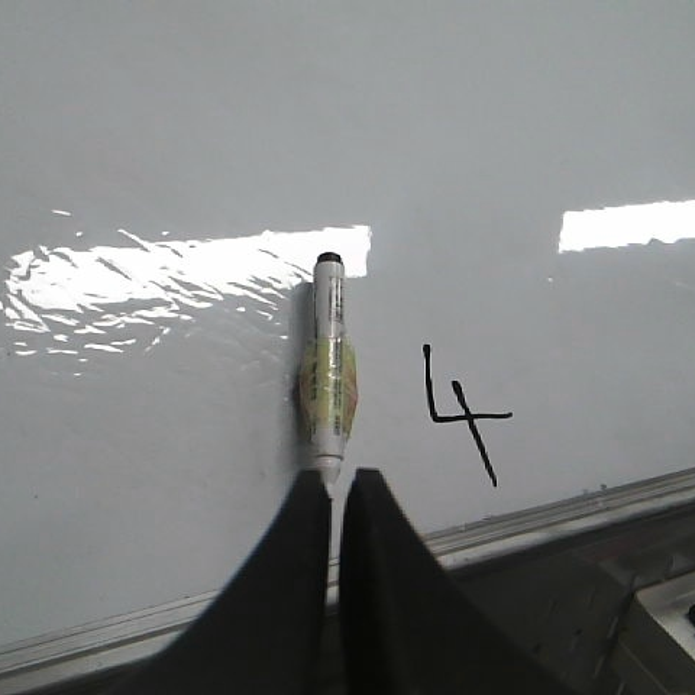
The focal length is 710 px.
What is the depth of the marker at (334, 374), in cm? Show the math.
Physical size ≈ 2.6 cm
Edges: (300, 374), (355, 374)
Apparent size = 355 - 300 = 55 px
Depth = focal length * physical size / apparent size = 710 * 2.6 / 55 = 33.6 cm
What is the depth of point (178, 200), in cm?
35.3
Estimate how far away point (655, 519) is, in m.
0.404
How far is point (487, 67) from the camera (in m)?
0.480
